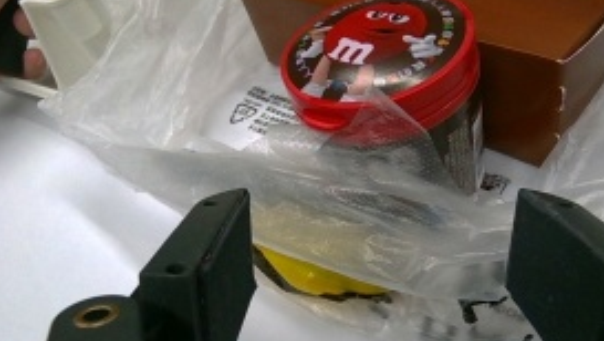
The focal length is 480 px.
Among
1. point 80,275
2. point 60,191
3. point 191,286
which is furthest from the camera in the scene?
point 60,191

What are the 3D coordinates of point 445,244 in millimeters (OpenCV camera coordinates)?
(41, 21, 131)

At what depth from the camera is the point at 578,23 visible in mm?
166

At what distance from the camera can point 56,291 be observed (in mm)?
238

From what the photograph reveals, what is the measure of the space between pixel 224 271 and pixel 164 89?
0.645ft

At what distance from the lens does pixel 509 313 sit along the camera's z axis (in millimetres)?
141

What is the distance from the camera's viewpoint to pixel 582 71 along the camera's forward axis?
168 mm

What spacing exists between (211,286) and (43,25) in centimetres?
26.4

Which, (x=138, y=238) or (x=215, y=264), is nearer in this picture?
(x=215, y=264)

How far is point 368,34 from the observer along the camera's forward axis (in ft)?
0.52

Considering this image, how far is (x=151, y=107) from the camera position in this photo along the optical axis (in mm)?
254

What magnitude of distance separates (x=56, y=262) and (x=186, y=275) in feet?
0.70

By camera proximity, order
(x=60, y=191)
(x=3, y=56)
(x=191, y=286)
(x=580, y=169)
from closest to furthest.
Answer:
1. (x=191, y=286)
2. (x=580, y=169)
3. (x=60, y=191)
4. (x=3, y=56)

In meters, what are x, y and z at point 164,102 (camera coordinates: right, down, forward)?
(-0.070, -0.034, 0.257)

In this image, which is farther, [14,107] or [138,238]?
[14,107]

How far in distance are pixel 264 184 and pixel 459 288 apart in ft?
0.24

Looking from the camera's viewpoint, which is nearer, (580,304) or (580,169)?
(580,304)

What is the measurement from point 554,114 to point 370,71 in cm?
7.6

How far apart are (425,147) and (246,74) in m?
0.19

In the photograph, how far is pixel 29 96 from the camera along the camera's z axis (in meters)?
0.39

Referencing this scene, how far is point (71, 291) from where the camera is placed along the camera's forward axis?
23.4cm

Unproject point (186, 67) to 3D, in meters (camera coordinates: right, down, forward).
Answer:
(-0.060, -0.054, 0.266)

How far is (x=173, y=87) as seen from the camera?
0.26m
